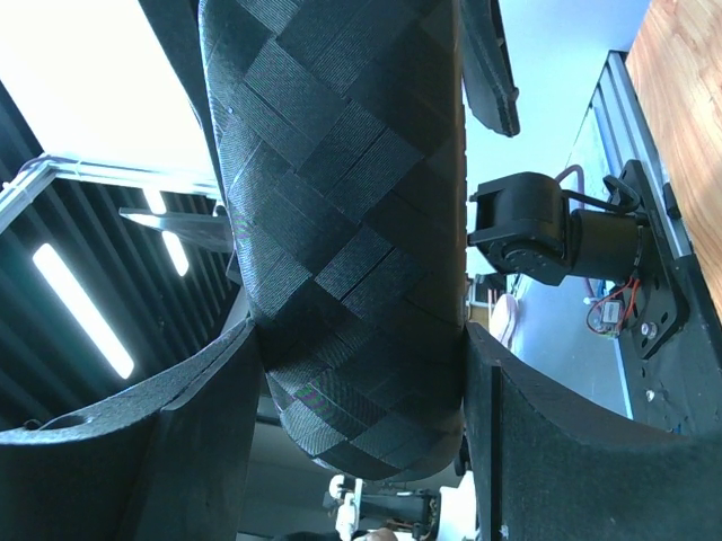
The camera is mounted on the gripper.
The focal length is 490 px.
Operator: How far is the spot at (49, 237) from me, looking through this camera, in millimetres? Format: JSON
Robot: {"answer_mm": 2545}
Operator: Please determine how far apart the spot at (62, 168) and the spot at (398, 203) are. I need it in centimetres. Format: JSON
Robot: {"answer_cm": 99.4}
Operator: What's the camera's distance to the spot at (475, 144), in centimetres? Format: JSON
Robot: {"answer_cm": 73.7}
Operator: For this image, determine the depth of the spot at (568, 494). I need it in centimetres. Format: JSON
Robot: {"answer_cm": 6.2}
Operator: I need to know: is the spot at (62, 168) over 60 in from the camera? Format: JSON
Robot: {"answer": false}
